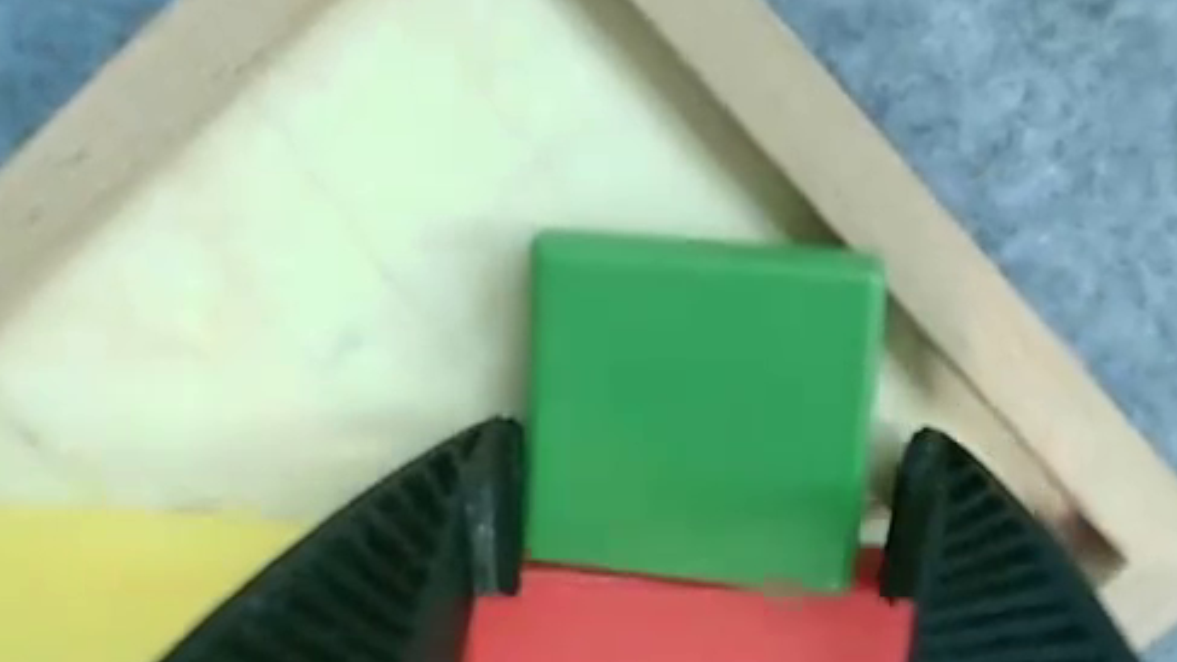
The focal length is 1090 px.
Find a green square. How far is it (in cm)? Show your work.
Location: (702, 370)
Edge pixels: (533, 402), (868, 422)
Size in the image = √((868 - 533)² + (422 - 402)²) = 336 px
Actual size ≈ 3.3 cm
Depth = focal length × actual size / size in the image = 1090 × 3.3 / 336 = 10.7 cm
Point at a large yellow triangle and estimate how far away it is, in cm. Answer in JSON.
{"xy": [47, 610], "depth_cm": 11.8}
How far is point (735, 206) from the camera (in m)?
0.118
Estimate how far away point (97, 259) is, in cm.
11.9
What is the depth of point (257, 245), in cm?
11.9
